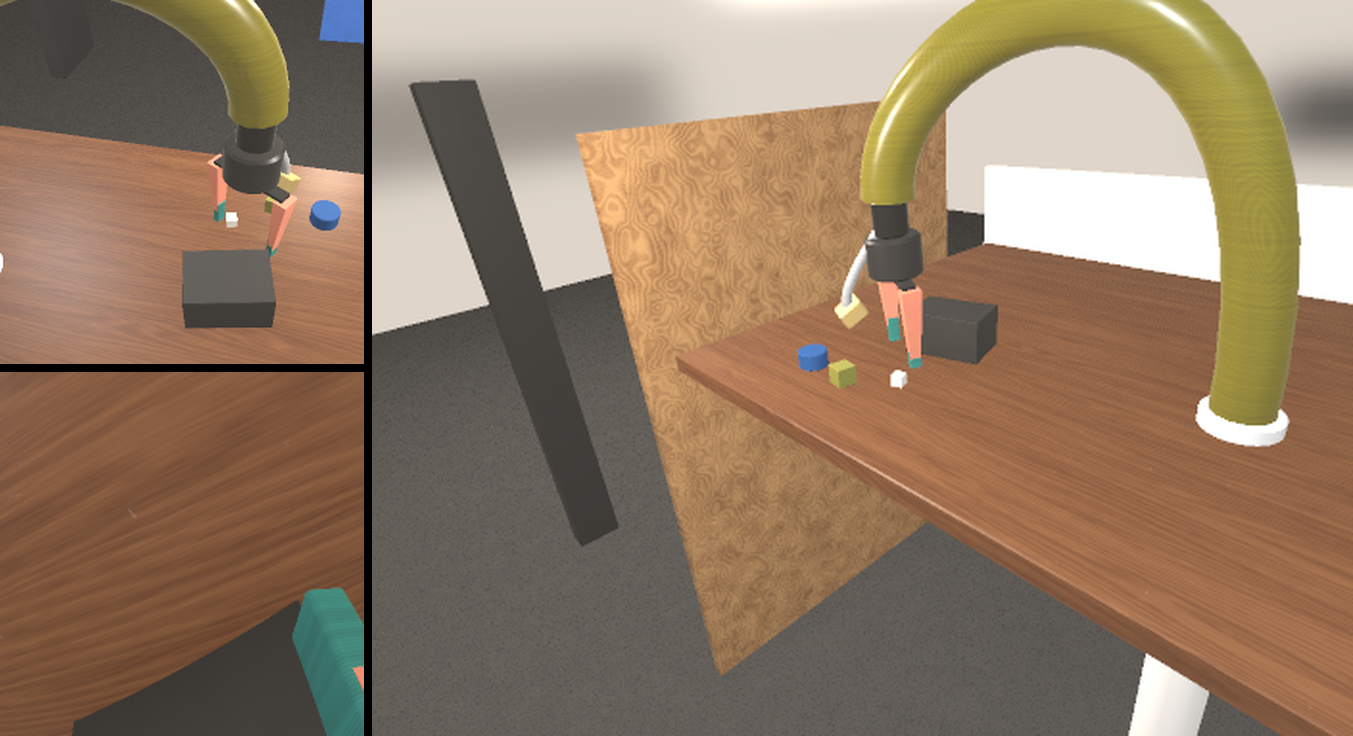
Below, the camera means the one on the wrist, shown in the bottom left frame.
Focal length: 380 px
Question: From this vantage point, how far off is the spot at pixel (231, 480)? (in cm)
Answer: Depth: 9.8 centimeters.

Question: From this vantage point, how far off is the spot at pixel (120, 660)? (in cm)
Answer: Depth: 14.0 centimeters.

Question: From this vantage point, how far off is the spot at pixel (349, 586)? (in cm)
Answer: Depth: 12.5 centimeters.

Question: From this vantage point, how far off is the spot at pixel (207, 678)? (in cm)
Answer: Depth: 13.2 centimeters.

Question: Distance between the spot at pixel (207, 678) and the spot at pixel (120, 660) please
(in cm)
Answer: They're about 3.4 centimeters apart.

